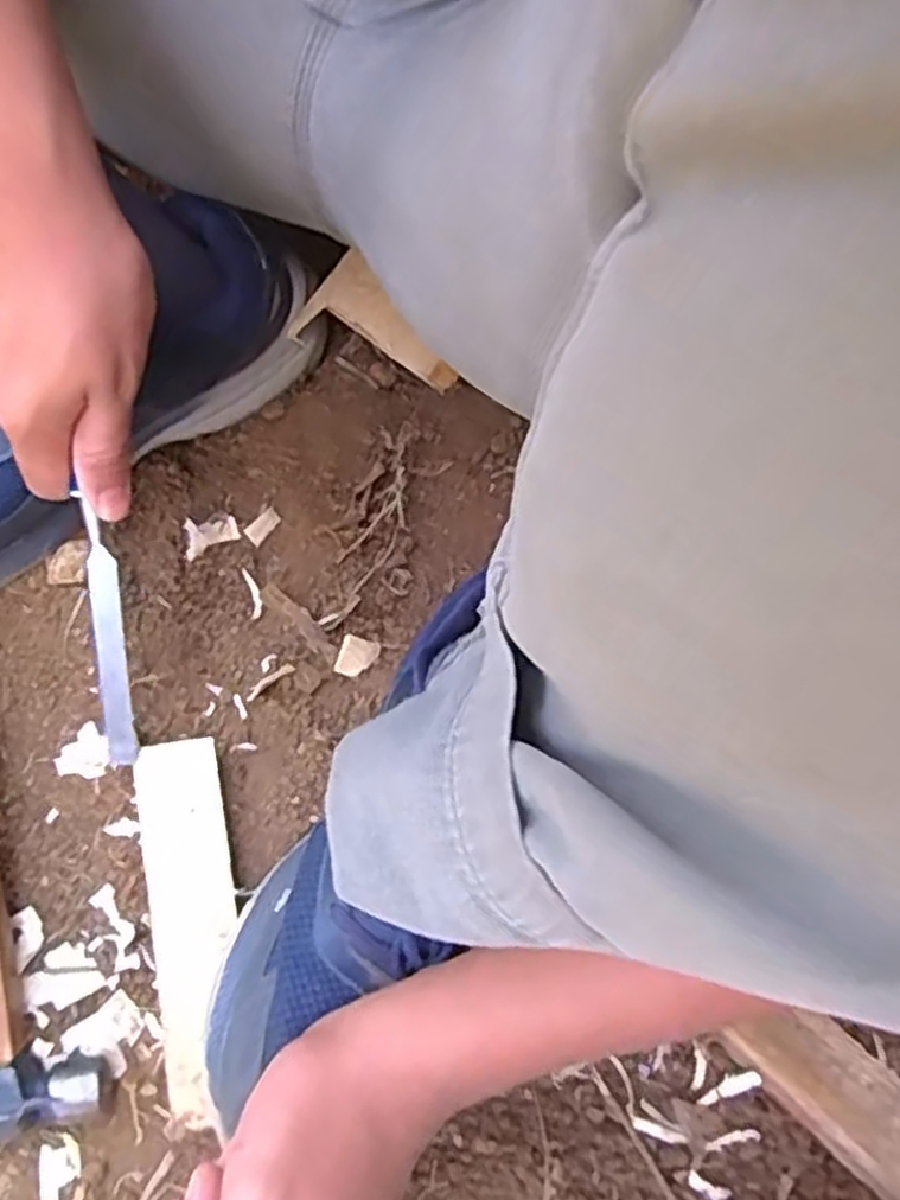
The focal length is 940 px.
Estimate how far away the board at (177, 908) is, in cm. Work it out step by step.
Endpoints: (175, 741), (217, 1125)
Physical size ≈ 17.0 cm
Size in the image = sqrt((217 - 175)^2 + (1125 - 741)^2) = 386 px
Depth = focal length * physical size / size in the image = 940 * 17.0 / 386 = 41.4 cm
